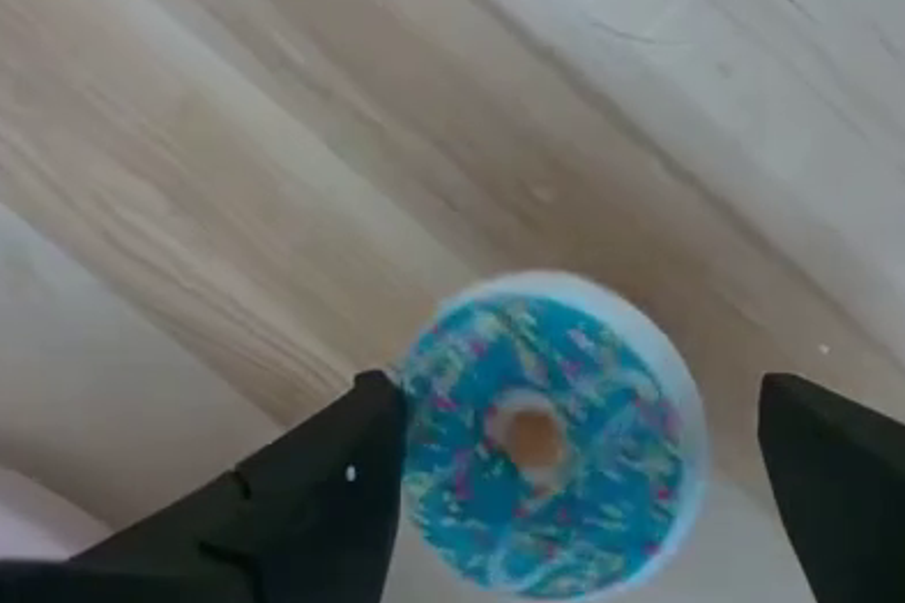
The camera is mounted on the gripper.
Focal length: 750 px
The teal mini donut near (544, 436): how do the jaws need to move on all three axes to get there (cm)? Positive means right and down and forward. -0.6, +0.0, -0.9
